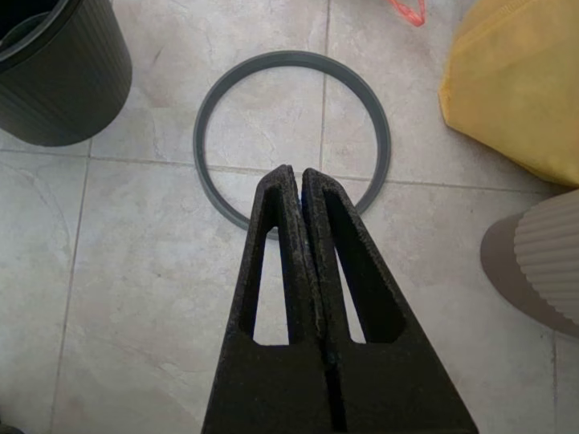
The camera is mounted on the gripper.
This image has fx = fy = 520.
Operator: How far is the spot at pixel [256, 88] away from the spot at pixel [107, 400] in millimeters? Format: JSON
Robot: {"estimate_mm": 442}
Operator: What's the as-the-crow-flies distance from the spot at pixel [177, 237] to the spot at pixel [467, 110] in millimeters? Format: JSON
Robot: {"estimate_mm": 397}
Operator: Is the spot at pixel [107, 400] nearer the camera than the spot at pixel [446, 12], or is it the reverse? Format: JSON
Robot: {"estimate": "spot at pixel [107, 400]"}
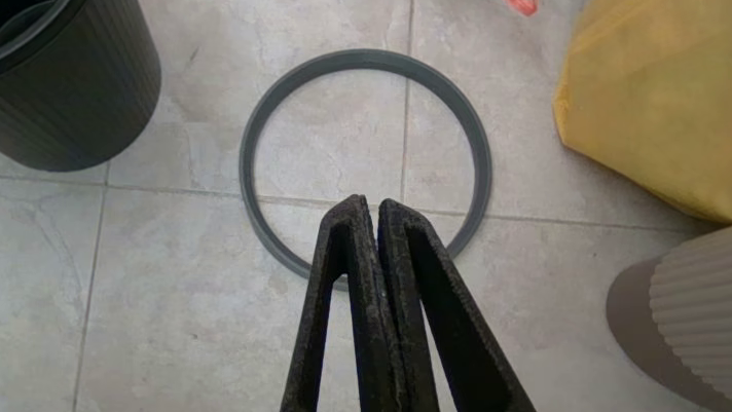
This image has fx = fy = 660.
Operator: How far is the spot at pixel [516, 115] away from the spot at pixel [715, 36] in millimeters? Format: JSON
Robot: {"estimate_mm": 213}
Operator: What's the as-the-crow-flies distance from the spot at pixel [205, 174] to the spot at pixel [655, 263] in millimeters? Format: JSON
Robot: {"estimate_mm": 439}
